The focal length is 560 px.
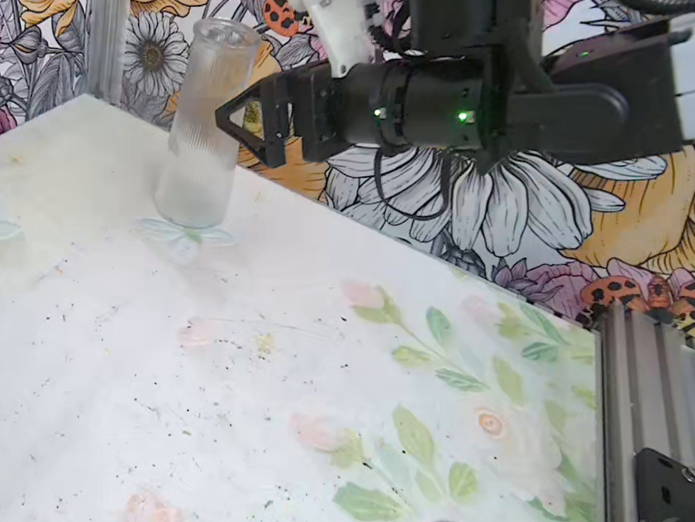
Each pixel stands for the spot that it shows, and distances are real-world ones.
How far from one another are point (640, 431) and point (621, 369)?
0.255 feet

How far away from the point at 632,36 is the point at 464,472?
31.7 centimetres

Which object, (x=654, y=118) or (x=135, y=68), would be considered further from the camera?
(x=135, y=68)

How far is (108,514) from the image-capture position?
360 millimetres

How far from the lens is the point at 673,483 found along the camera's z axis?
0.58 metres

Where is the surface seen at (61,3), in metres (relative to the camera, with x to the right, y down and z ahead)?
(-0.374, -0.327, 0.664)

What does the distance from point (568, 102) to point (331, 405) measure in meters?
0.28

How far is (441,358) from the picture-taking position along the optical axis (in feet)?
2.00

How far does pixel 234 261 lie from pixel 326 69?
0.24m

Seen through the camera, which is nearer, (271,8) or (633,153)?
(633,153)

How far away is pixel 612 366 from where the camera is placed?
0.70 meters

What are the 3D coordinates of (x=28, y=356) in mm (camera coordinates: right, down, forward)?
(-264, 77, 416)

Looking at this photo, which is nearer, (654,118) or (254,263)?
(654,118)

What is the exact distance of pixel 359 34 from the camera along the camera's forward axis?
1.440 feet

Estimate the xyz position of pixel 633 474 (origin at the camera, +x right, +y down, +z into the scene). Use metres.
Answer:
(0.220, 0.166, 0.584)

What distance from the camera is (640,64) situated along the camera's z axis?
1.163ft

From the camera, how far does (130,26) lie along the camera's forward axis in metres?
0.77

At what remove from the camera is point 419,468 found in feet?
1.65

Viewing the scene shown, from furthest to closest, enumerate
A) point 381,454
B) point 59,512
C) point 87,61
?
point 87,61 > point 381,454 > point 59,512

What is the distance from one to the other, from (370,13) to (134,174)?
14.15 inches

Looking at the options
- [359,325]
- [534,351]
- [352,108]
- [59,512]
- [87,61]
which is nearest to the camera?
[59,512]

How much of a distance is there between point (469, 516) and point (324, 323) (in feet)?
0.63

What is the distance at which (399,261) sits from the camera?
711 mm
